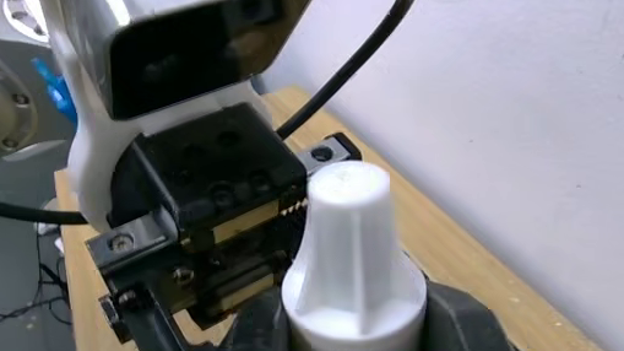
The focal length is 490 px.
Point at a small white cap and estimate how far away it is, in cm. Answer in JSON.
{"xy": [353, 292], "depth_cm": 7.8}
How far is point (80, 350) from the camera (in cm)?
32.9
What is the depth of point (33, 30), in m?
0.163
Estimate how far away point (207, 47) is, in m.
0.091
